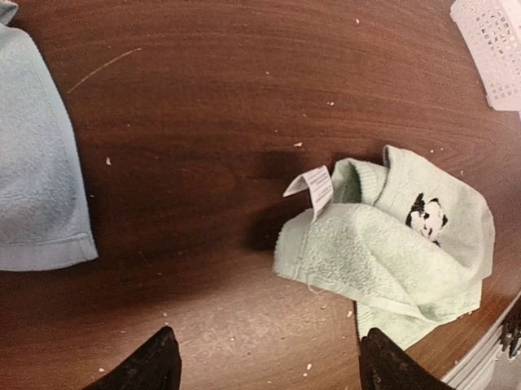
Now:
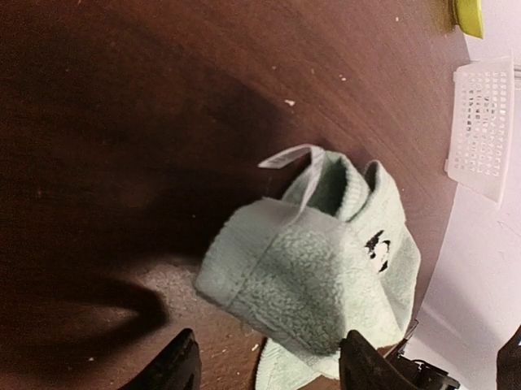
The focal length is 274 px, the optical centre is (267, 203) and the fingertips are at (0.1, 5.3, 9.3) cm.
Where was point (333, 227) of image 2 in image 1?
[346, 210]
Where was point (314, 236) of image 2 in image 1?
[332, 220]
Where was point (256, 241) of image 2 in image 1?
[298, 236]
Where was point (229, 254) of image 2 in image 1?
[286, 248]
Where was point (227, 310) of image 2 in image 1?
[297, 281]
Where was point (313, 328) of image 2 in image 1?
[356, 277]
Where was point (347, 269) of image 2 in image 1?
[372, 233]
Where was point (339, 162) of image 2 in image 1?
[350, 164]
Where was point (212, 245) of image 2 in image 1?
[276, 247]
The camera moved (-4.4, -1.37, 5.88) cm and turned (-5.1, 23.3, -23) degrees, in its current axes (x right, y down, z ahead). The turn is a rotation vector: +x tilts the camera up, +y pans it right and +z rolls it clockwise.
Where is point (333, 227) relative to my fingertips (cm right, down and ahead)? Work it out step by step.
Match in image 1: (346, 210)
Lens distortion: small
Without the rotation = (346, 210) rotated by (5.1, -23.3, 23) degrees = (231, 194)
Parallax in x = 231 - 333 = -102 px
Pixels from centre = 231 - 267 = -36 px
Depth = (focal length * move right - pixels from centre * move ahead) / parallax = (274 * (-4.4) - (-36) * 5.88) / (-102) = (-1205.6 - (-211.68)) / (-102) = -993.92 / (-102) = 9.7 cm
Right of the camera = (x - centre x) * depth / focal length = (333 - 267) * 9.7 / 274 = 2.3 cm
Down from the camera = (y - centre y) * depth / focal length = (227 - 203) * 9.7 / 274 = 0.8 cm
Offset = (right, down, depth) - fingertips = (2.3, 0.8, 9.7) - (0.1, 5.3, 9.3) = (2.2, -4.5, 0.4) cm
Between the fingers? no
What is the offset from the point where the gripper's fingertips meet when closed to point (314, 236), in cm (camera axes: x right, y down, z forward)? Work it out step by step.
Match in image 1: (332, 220)
Lens distortion: small
Without the rotation = (332, 220) rotated by (5.1, -23.3, 23) degrees = (215, 197)
Parallax in x = 215 - 314 = -99 px
Pixels from centre = 215 - 267 = -52 px
Depth = (focal length * move right - pixels from centre * move ahead) / parallax = (274 * (-4.4) - (-52) * 5.88) / (-99) = (-1205.6 - (-305.76)) / (-99) = -899.84 / (-99) = 9.1 cm
Right of the camera = (x - centre x) * depth / focal length = (314 - 267) * 9.1 / 274 = 1.6 cm
Down from the camera = (y - centre y) * depth / focal length = (236 - 203) * 9.1 / 274 = 1.1 cm
Offset = (right, down, depth) - fingertips = (1.6, 1.1, 9.1) - (0.1, 5.3, 9.3) = (1.5, -4.2, -0.2) cm
Between the fingers? no
